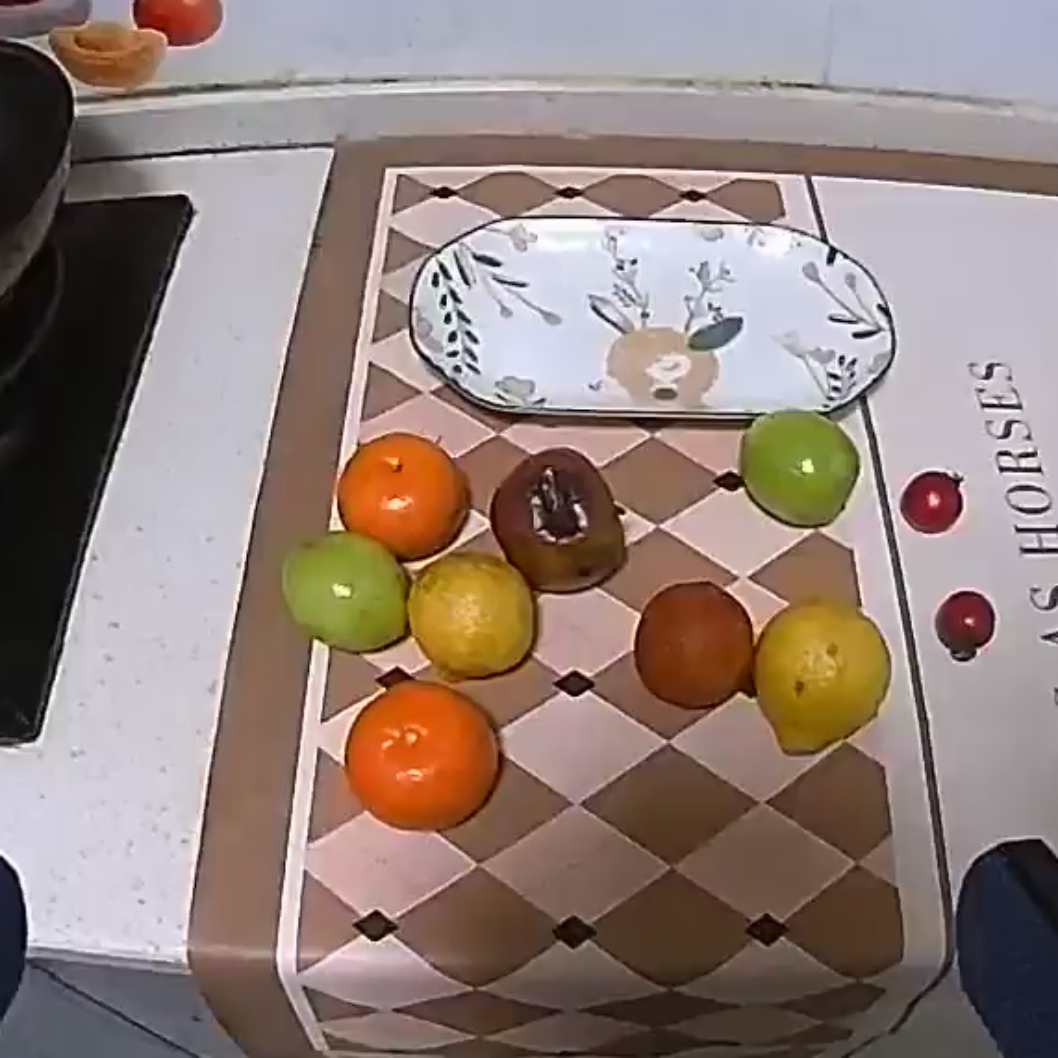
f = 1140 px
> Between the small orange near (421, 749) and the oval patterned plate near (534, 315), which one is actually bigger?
The oval patterned plate.
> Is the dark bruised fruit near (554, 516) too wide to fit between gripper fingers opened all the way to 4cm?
Yes.
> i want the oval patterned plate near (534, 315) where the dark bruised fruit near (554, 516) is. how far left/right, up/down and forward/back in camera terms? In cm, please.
0.3cm right, 11.7cm down, 14.4cm back.
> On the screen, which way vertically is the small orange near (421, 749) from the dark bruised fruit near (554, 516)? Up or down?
Down.
